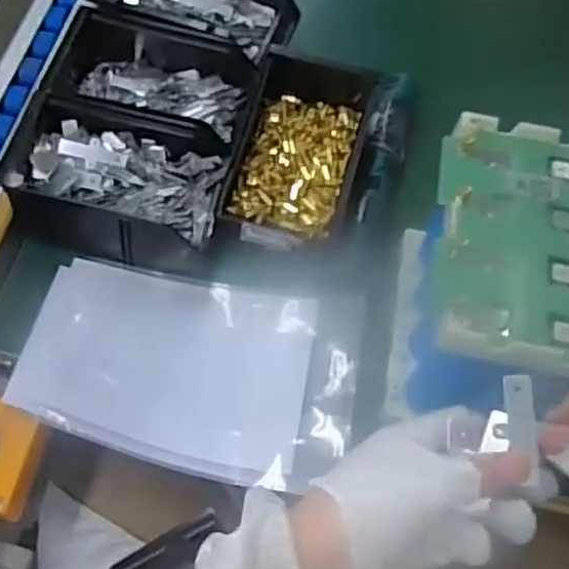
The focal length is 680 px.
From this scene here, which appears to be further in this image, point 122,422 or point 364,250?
point 364,250

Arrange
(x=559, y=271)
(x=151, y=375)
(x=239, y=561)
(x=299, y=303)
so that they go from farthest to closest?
(x=299, y=303)
(x=151, y=375)
(x=559, y=271)
(x=239, y=561)

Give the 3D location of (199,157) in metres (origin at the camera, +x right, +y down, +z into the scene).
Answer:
(-0.073, -0.107, 0.586)

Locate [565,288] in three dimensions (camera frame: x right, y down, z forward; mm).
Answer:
(173, 4, 442)

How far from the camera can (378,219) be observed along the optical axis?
605mm

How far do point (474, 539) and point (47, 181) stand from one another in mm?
421

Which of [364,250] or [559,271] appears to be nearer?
[559,271]

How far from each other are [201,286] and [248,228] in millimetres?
66

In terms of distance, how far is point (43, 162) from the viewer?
0.559m

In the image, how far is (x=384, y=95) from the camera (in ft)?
2.220

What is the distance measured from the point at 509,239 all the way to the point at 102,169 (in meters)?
0.322

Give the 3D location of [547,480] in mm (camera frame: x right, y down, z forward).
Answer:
(131, 98, 345)

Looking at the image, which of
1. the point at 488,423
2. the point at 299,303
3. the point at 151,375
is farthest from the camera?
the point at 299,303

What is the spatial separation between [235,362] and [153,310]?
83 mm

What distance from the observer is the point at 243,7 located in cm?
70.2

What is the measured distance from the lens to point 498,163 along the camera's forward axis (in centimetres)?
49.4

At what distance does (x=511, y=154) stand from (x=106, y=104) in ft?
1.041

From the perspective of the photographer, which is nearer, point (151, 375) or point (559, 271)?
point (559, 271)

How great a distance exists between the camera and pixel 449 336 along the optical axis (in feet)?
1.369

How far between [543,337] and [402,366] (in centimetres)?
14.2

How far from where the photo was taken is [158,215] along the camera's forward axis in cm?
57.1

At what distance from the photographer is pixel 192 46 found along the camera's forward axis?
0.629 m

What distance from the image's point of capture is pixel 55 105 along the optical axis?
1.851 ft
